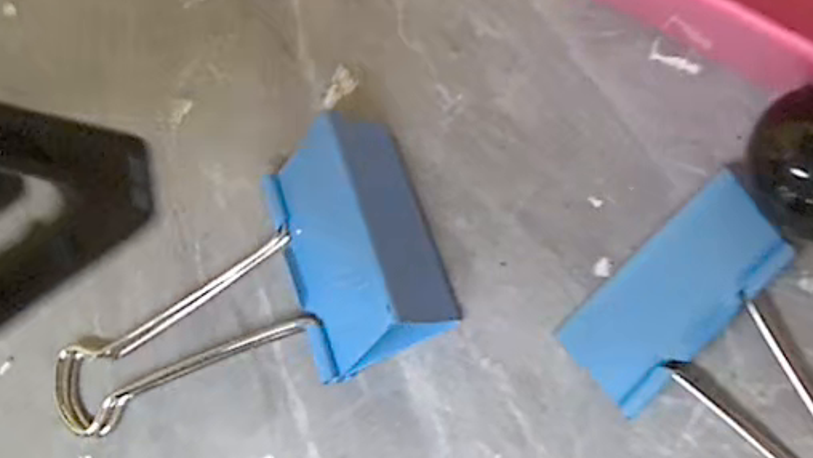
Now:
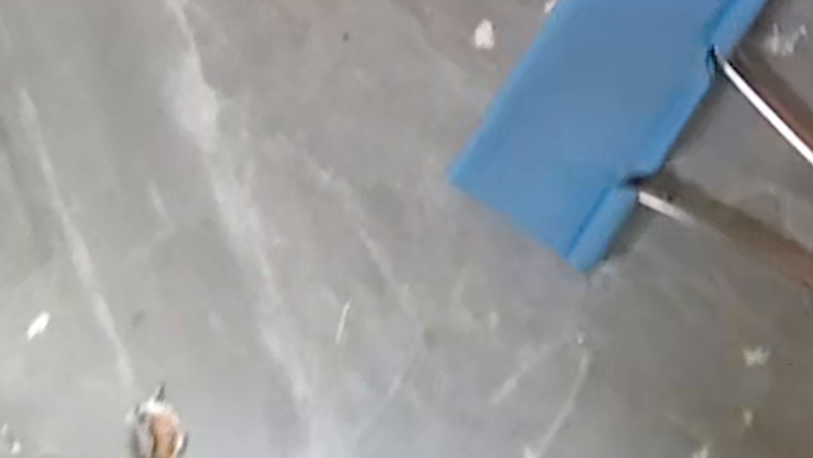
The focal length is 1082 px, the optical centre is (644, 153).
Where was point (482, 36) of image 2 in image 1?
[600, 268]
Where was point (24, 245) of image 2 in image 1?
[257, 405]
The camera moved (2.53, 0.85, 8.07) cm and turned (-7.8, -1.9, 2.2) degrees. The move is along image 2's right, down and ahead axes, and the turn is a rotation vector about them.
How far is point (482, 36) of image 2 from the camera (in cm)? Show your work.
In image 1: (600, 268)
Lens distortion: small, but non-square pixels can throw off triangulation
Estimated depth ≈ 17.8 cm
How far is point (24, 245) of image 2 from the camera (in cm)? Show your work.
In image 1: (257, 405)
Lens distortion: small, but non-square pixels can throw off triangulation
Estimated depth ≈ 19.0 cm
